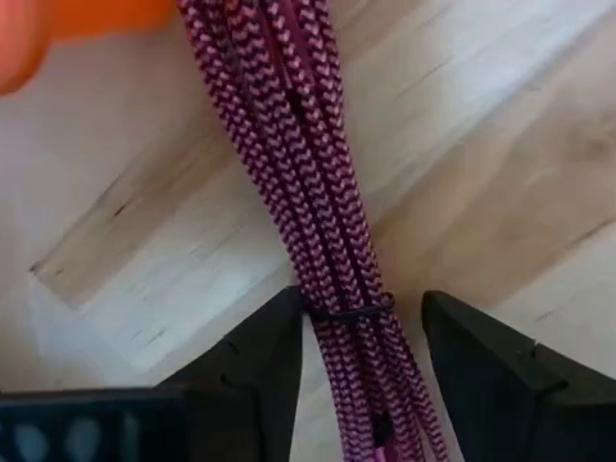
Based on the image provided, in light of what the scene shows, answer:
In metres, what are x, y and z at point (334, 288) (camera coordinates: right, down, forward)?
(0.007, 0.014, 0.103)

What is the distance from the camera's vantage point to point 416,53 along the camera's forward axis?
0.294ft

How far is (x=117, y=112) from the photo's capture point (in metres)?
0.101

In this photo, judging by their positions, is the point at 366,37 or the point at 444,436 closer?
the point at 366,37

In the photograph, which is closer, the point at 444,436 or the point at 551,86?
the point at 551,86

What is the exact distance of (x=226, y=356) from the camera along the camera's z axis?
0.229ft

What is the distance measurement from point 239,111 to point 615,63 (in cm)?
8.3

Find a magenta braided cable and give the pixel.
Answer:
(320,168)

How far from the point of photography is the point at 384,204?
103mm

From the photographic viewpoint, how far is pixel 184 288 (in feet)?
0.382

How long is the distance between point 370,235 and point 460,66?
0.145 ft

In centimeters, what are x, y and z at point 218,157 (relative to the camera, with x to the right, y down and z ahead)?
(-2.1, -1.8, 10.3)

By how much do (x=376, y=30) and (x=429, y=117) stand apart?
22 millimetres

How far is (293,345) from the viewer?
78 mm

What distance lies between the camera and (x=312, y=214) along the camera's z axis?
0.097m

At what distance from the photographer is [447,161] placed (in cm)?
9.7

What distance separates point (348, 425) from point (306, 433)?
0.020 metres
